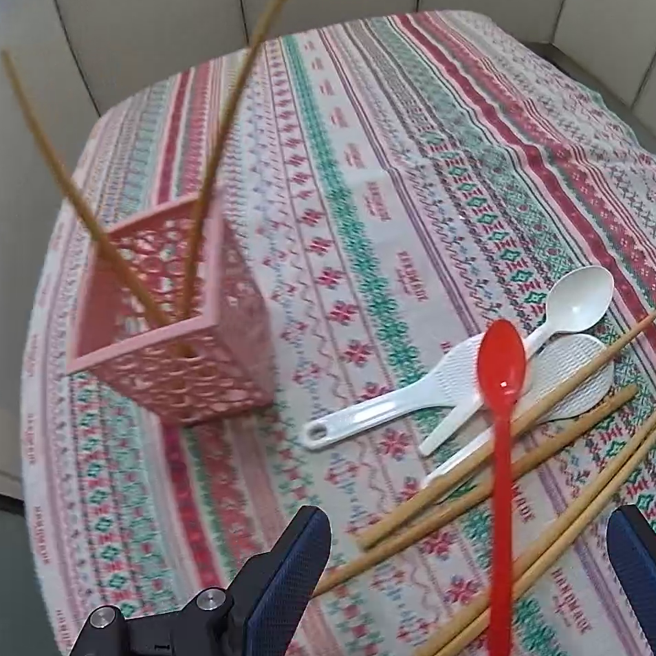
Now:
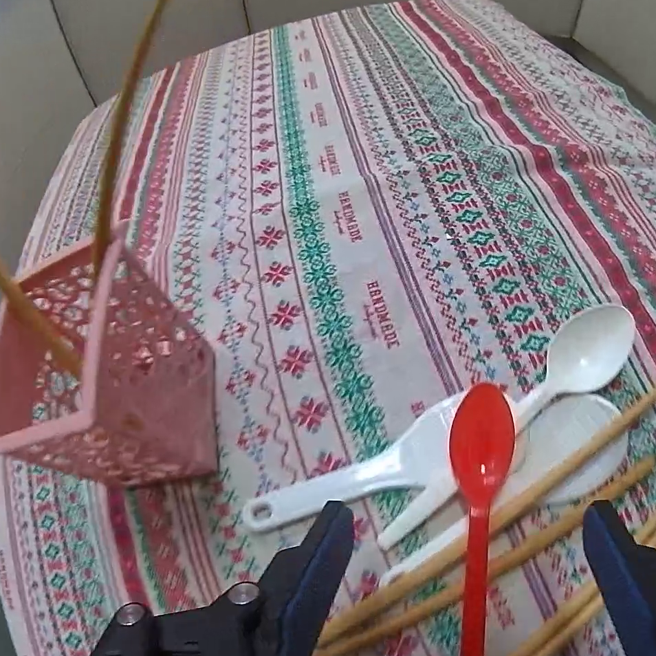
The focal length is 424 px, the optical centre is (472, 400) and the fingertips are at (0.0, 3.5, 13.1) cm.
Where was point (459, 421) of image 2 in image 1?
[483, 349]
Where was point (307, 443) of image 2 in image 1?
[355, 376]
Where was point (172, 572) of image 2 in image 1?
[229, 496]
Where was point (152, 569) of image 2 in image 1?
[208, 497]
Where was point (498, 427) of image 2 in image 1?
[514, 354]
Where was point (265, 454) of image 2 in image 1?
[319, 386]
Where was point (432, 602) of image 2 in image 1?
[465, 500]
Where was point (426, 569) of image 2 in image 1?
[458, 472]
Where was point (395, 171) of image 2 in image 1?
[412, 166]
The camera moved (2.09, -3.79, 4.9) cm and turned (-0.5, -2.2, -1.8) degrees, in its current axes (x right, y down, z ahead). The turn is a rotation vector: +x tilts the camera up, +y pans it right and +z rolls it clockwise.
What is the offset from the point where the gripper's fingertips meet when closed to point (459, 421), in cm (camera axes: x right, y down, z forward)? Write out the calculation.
Same point in image 1: (483, 349)
Lens distortion: small
With the camera's turn undone = (483, 349) rotated by (0.5, 2.2, 1.8) degrees = (501, 346)
Disparity in y = 346 - 421 = -75 px
Pixels from centre = 346 - 400 = -54 px
Depth = (focal length * move down - pixels from centre * move ahead) / disparity = (424 * (-3.79) - (-54) * 4.9) / (-75) = (-1606.96 - (-264.6)) / (-75) = -1342.36 / (-75) = 17.9 cm
Right of the camera = (x - centre x) * depth / focal length = (459 - 472) * 17.9 / 424 = -0.5 cm
Down from the camera = (y - centre y) * depth / focal length = (421 - 400) * 17.9 / 424 = 0.9 cm
Offset = (right, down, depth) - fingertips = (-0.5, 0.9, 17.9) - (0.0, 3.5, 13.1) = (-0.5, -2.6, 4.8) cm
Between the fingers? no
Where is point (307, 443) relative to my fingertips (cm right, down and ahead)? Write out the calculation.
Same point in image 1: (355, 376)
Lens distortion: small
With the camera's turn undone = (355, 376) rotated by (0.5, 2.2, 1.8) degrees = (373, 369)
Disparity in y = 369 - 443 = -74 px
Pixels from centre = 369 - 400 = -31 px
Depth = (focal length * move down - pixels from centre * move ahead) / disparity = (424 * (-3.79) - (-31) * 4.9) / (-74) = (-1606.96 - (-151.9)) / (-74) = -1455.06 / (-74) = 19.7 cm
Right of the camera ~ -8.1 cm
Down from the camera ~ 2.1 cm
Offset = (right, down, depth) - fingertips = (-8.1, 2.1, 19.7) - (0.0, 3.5, 13.1) = (-8.1, -1.4, 6.6) cm
Between the fingers? no
